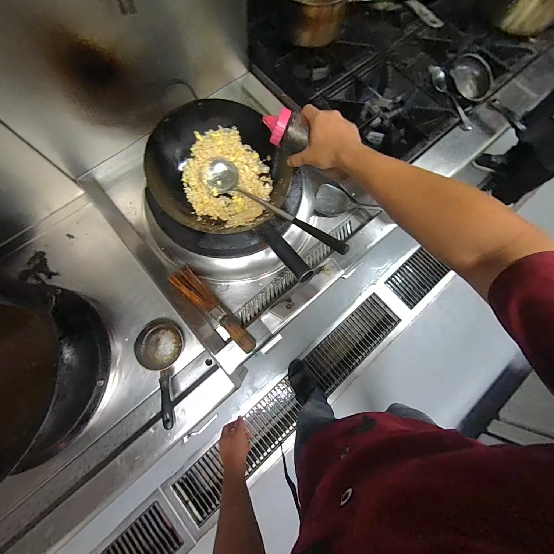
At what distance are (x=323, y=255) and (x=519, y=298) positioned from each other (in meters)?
0.47

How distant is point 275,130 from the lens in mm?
429

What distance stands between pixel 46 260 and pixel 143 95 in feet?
1.79

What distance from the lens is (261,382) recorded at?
4.218 feet

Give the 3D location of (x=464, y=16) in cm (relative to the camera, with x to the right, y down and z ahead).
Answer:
(62.8, -87.3, 82.3)

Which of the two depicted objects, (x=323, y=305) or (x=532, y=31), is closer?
(x=532, y=31)

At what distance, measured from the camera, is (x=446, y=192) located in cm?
27.9

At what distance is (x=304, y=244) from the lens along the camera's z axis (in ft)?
2.25

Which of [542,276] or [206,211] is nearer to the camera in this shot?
[542,276]

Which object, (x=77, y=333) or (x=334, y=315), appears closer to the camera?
(x=77, y=333)

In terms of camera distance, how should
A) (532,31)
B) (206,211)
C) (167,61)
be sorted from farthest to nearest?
(532,31) → (167,61) → (206,211)

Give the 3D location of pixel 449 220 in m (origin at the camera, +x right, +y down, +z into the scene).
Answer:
(0.198, -0.064, 0.281)

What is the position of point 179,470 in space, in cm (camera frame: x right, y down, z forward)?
(-48.6, 96.3, 122.1)

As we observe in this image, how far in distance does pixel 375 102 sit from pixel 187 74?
0.55m

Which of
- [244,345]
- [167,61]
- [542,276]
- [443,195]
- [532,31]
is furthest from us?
[532,31]

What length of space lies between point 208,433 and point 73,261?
1.10 metres

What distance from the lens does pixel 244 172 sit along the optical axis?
25.84 inches

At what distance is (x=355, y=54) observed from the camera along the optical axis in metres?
0.70

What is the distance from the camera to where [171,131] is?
1.929 feet

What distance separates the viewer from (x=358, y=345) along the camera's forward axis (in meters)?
1.36

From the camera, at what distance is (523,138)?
143.5 centimetres

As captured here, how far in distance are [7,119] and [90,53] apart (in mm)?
250

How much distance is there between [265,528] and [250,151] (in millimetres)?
1491
